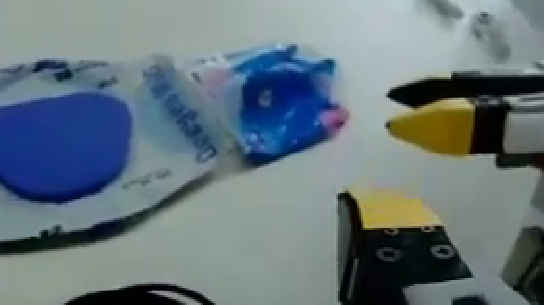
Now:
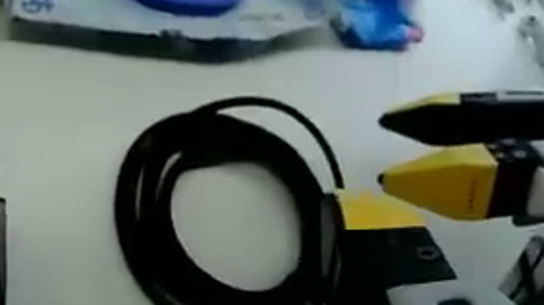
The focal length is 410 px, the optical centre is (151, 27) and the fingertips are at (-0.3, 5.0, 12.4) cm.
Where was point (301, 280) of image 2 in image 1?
out of view
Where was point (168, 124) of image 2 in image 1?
out of view
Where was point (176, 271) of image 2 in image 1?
out of view
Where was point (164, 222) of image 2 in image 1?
out of view
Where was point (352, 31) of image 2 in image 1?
[256, 152]
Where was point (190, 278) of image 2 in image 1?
out of view
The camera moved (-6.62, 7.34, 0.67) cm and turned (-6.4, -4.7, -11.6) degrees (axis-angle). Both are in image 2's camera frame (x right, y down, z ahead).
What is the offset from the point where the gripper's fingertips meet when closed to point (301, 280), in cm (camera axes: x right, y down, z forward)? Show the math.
Same point in image 1: out of view, so can't triangulate
Estimated depth ≈ 14.9 cm
Right of the camera ≈ 6.7 cm
Down from the camera ≈ 11.3 cm
From the fingertips = (right, down, depth) − fingertips = (6.7, 11.3, 14.9) − (-0.3, 5.0, 12.4) = (7.0, 6.3, 2.5) cm
Between the fingers? no
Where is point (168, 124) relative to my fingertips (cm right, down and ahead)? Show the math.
Same point in image 1: out of view, so can't triangulate
Estimated depth ≈ 18.3 cm
Right of the camera = (x − centre x) × depth ÷ focal length = (168 − 151) × 18.3 ÷ 410 = 0.8 cm
Down from the camera = (y − centre y) × depth ÷ focal length = (124 − 27) × 18.3 ÷ 410 = 4.3 cm
From the fingertips = (right, down, depth) − fingertips = (0.8, 4.3, 18.3) − (-0.3, 5.0, 12.4) = (1.1, -0.7, 5.9) cm
Between the fingers? no
